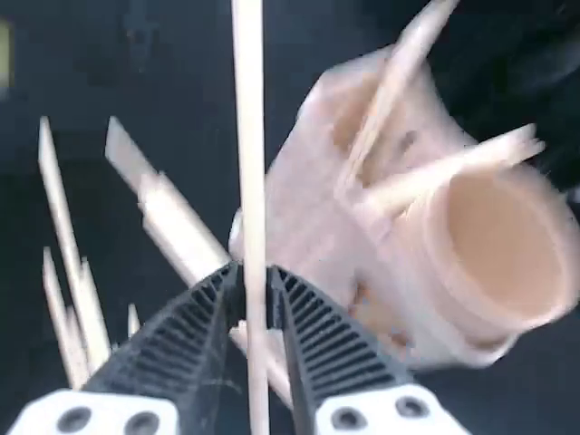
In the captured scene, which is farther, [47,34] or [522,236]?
[47,34]

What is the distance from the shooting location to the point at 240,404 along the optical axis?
0.277m

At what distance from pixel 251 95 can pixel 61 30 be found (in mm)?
298

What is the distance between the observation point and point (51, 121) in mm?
299

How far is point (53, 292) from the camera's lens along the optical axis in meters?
0.263

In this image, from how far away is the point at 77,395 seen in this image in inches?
2.95

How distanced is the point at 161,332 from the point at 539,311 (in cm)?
17.2

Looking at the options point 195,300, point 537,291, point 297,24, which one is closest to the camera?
point 195,300

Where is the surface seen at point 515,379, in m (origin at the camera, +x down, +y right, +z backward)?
(0.148, 0.204, -0.364)

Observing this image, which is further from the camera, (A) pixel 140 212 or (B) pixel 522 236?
(A) pixel 140 212

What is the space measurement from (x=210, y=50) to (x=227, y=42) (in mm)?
19

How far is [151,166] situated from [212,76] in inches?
4.01

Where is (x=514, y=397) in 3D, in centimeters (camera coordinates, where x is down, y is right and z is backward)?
(16.1, 20.0, -35.8)

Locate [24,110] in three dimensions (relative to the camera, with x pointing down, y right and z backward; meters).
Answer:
(-0.073, -0.186, -0.295)

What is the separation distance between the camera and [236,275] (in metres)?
0.122

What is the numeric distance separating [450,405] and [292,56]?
13.35 inches

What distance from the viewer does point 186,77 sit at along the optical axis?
1.144 feet

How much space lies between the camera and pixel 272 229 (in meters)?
0.291

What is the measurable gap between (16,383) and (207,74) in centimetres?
26.4

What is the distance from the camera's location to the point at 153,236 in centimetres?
29.4

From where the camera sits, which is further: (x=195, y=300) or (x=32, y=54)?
(x=32, y=54)

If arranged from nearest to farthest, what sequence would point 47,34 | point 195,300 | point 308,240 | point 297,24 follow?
point 195,300, point 308,240, point 47,34, point 297,24

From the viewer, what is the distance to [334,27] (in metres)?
0.430
